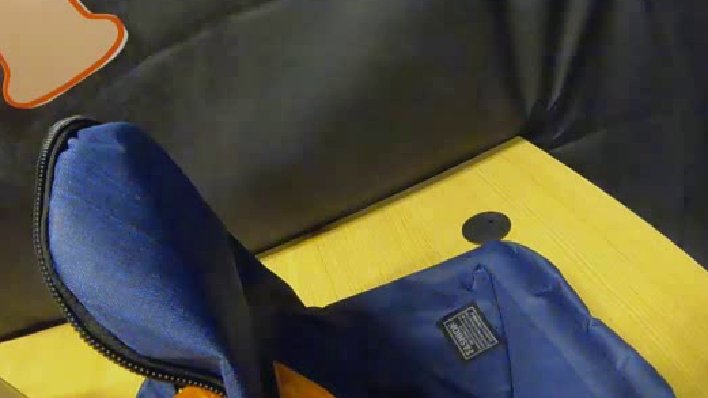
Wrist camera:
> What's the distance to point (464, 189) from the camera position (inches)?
20.3 in
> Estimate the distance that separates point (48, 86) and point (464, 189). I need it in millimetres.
474 mm
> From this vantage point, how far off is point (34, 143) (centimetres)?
34.7 cm
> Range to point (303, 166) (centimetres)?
47.9 cm
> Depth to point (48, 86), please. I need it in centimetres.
32.3 cm
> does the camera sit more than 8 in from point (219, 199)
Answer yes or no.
yes
